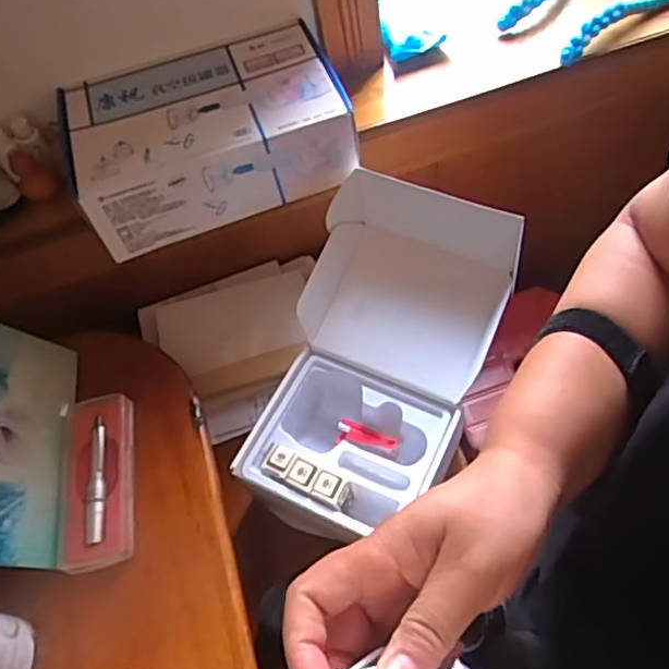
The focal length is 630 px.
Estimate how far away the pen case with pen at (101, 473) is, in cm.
65.3
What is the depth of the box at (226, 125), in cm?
74.0
